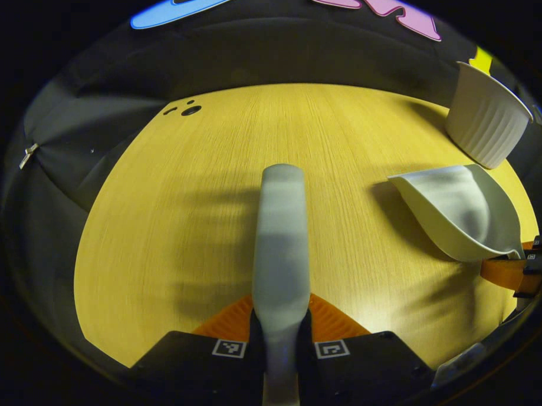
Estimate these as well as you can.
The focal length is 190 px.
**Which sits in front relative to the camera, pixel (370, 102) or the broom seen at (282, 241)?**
The broom seen at (282, 241)

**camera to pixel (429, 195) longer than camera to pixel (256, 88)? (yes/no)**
No

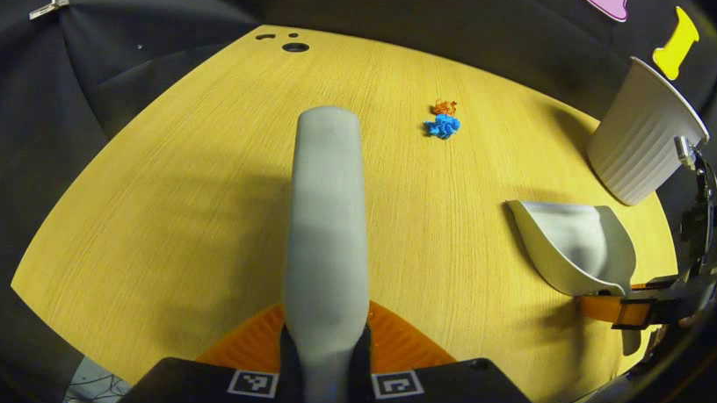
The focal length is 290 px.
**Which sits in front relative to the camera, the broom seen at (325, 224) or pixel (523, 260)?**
The broom seen at (325, 224)

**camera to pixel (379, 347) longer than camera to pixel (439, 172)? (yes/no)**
No

